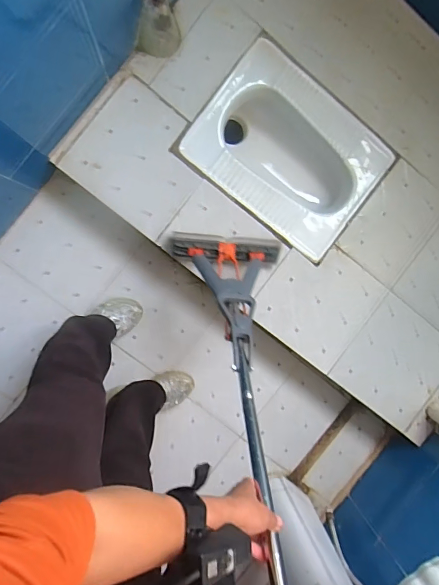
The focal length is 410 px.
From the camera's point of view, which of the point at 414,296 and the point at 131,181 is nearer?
the point at 131,181

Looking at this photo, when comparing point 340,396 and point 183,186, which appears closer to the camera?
point 183,186

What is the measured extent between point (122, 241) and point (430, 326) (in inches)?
37.32

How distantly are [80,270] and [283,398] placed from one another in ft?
2.418

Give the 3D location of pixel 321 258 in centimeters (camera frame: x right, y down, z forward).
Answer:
(28.3, -9.3, 114.0)

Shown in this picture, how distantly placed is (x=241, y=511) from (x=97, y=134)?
3.103ft

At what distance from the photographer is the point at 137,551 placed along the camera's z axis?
334mm

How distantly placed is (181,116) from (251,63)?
24.5 centimetres

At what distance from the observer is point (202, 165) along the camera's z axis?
1093 millimetres

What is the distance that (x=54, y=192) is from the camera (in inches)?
46.29

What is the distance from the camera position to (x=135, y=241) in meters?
1.197

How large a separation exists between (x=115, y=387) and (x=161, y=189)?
1.926 feet

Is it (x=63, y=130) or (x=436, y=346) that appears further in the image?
(x=436, y=346)

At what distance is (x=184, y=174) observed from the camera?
1.087 metres

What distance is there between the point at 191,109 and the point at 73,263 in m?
0.541

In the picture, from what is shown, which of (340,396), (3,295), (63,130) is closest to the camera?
(63,130)

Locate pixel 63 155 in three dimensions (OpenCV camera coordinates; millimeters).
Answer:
(-400, -350, 1049)

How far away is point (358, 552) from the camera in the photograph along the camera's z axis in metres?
1.201

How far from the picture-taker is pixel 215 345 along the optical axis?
49.85 inches

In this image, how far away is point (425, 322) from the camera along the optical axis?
4.001 ft

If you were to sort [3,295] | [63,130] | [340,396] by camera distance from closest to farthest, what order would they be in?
1. [63,130]
2. [3,295]
3. [340,396]

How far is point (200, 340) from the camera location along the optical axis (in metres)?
1.265

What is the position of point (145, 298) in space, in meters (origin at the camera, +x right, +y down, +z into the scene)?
(-0.219, 0.018, 1.215)
